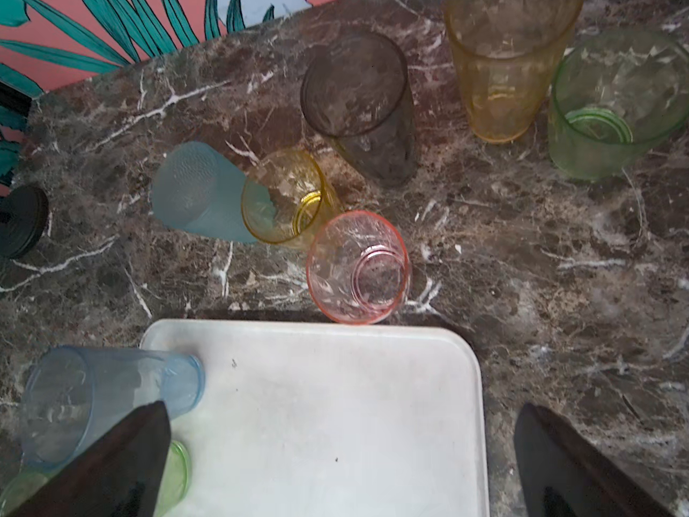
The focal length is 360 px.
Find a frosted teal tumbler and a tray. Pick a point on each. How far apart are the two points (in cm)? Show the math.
Frosted teal tumbler: pixel (198, 183), depth ≈ 33.0 cm
Tray: pixel (330, 433), depth ≈ 34.2 cm
Gap in the image plane ≈ 25.0 cm
Depth gap = 34.2 − 33.0 = 1.2 cm
Distance = √(gap in the image plane² + depth gap²) = √(25.0² + 1.2²) = 25.0 cm
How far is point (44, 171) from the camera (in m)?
0.61
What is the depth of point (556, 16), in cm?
25.0
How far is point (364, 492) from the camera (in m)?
0.32
